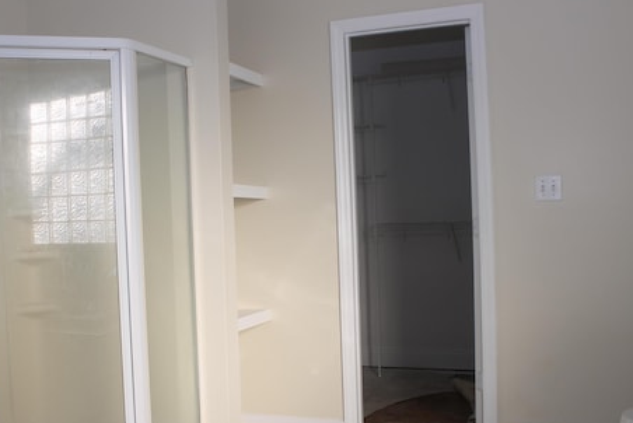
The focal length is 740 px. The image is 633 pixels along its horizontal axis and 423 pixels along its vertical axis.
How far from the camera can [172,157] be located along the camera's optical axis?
10.0ft

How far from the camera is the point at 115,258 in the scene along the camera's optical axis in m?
2.74

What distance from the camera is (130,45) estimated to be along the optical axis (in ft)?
9.09

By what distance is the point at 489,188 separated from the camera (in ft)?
11.0

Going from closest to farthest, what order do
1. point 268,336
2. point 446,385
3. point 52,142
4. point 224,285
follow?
point 52,142, point 224,285, point 268,336, point 446,385

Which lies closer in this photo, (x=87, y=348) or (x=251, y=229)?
(x=87, y=348)

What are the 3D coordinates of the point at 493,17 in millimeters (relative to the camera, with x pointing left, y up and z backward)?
(-775, 850, -3354)

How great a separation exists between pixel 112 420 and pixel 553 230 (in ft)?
6.56

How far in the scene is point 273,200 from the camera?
12.2 ft

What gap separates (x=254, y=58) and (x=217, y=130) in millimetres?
732

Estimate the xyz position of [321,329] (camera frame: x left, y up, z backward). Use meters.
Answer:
(-0.02, -0.58, -3.63)

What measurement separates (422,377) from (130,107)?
3035 mm

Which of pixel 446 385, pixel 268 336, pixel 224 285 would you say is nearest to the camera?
pixel 224 285

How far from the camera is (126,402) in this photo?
108 inches

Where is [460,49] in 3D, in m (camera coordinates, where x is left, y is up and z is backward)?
(-0.98, 1.10, -5.19)

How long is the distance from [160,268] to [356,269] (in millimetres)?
1056

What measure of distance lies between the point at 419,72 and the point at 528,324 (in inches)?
97.4

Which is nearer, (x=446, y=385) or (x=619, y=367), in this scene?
(x=619, y=367)

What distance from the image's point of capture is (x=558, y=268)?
328cm

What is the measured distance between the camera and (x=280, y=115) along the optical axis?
3.70 metres

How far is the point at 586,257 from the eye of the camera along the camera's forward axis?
128 inches

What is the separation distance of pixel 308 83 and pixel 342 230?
2.41ft
